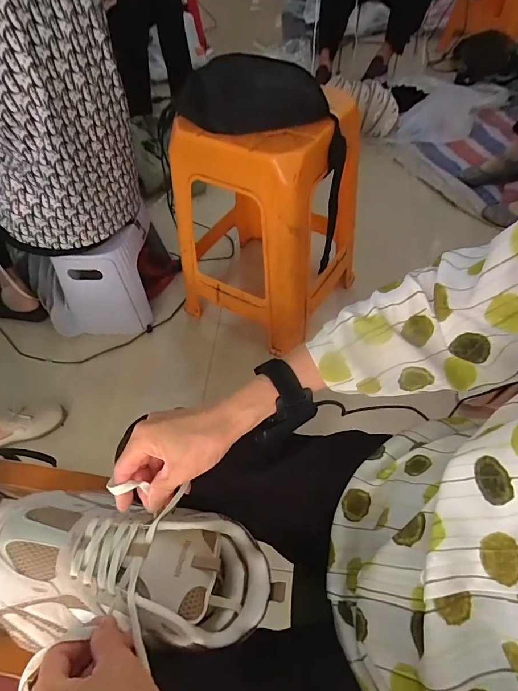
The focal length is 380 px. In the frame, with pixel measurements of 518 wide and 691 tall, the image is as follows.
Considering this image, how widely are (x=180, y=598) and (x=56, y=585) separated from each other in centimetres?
11.4

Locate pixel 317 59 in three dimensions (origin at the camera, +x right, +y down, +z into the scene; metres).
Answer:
(0.238, -1.186, 1.705)

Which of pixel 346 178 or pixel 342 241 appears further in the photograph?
pixel 342 241

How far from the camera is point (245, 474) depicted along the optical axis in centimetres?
37.5

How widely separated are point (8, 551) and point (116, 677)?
0.159 metres

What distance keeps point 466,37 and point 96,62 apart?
184.4 centimetres

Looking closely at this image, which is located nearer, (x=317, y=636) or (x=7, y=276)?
(x=317, y=636)

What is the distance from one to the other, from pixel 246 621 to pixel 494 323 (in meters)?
0.320

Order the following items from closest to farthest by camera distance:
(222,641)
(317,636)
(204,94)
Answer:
(222,641) < (317,636) < (204,94)

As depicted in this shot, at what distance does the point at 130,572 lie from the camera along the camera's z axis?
0.306 metres

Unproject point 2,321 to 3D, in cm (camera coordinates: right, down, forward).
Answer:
(-74.4, -6.3, 107.7)

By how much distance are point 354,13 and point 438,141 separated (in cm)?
88.9

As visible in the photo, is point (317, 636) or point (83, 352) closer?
point (317, 636)

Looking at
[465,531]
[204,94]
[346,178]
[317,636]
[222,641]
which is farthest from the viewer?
[346,178]

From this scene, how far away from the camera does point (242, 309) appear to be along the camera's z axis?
3.117 ft

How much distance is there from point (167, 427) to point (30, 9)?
0.693 meters

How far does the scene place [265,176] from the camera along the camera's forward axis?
67.6 cm

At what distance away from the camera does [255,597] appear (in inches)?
12.84

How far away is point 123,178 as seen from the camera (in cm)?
88.5

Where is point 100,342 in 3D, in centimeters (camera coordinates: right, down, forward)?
(-44.1, -0.3, 103.2)

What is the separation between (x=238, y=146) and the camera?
0.683 meters

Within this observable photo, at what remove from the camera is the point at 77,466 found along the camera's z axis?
813mm

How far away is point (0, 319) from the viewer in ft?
3.505
